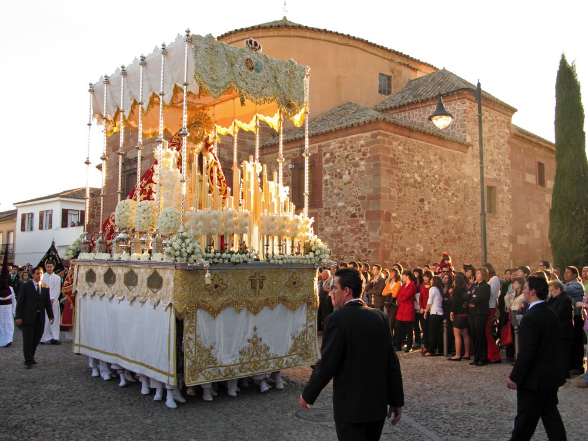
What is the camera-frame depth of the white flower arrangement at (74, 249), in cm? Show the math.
Edge pixels: (80, 237), (68, 258)
Actual span across the view ≈ 41.0 cm
Apparent span = √((80 − 68)² + (258 − 237)²) = 24 px
Focal length ≈ 560 px
Depth = focal length × actual span ÷ apparent span = 560 × 41.0 ÷ 24 = 956.7 cm
